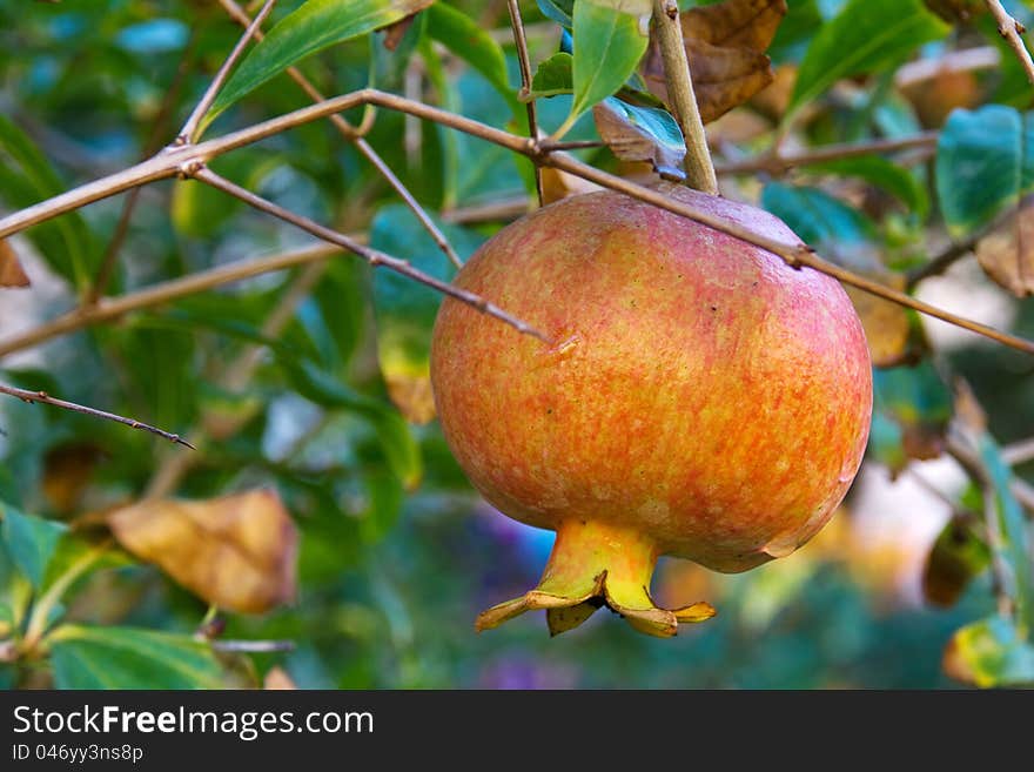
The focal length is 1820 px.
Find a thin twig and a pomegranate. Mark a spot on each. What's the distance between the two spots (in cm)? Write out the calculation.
Thin twig: pixel (368, 252), depth ~ 32.8 cm
Pomegranate: pixel (650, 396), depth ~ 32.0 cm
Offset across the image ~ 5.7 cm
Depth offset = 32.8 - 32.0 = 0.8 cm
Distance = sqrt(offset across the image**2 + depth offset**2) = sqrt(5.7**2 + 0.8**2) = 5.8 cm
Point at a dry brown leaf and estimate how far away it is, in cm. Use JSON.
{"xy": [217, 545], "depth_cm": 44.0}
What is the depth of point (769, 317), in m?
0.32
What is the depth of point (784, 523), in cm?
33.4
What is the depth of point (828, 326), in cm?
33.0
